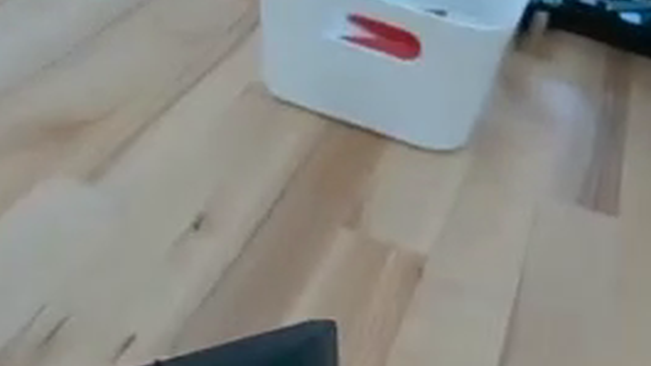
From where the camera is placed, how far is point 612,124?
0.500 m

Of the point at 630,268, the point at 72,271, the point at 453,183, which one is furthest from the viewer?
the point at 453,183

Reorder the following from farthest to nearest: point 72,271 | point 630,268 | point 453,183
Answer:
point 453,183
point 630,268
point 72,271

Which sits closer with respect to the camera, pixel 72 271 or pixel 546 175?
pixel 72 271

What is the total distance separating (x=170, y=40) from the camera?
0.496 m

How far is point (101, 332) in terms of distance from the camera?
12.59 inches

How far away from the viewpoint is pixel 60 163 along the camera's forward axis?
1.292ft

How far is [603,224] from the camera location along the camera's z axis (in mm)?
416

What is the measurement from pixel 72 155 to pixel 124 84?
6.8 cm

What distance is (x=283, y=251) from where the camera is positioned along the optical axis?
14.46 inches

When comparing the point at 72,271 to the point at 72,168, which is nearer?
the point at 72,271

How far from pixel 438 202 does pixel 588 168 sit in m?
0.108

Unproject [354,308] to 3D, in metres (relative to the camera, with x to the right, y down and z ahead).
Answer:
(0.014, 0.055, 0.346)

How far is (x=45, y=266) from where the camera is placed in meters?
0.343

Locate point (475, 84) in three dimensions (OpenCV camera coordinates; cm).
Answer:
(8.0, -5.2, 41.5)

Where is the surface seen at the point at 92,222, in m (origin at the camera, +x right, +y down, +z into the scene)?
(-0.101, 0.018, 0.366)

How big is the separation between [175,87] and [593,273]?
0.248m

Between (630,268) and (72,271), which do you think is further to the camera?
(630,268)

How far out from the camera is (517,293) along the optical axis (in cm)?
36.6

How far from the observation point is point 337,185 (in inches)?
16.14

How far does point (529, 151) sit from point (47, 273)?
0.268 metres

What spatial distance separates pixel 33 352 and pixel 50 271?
0.136 feet

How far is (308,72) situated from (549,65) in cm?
19.8
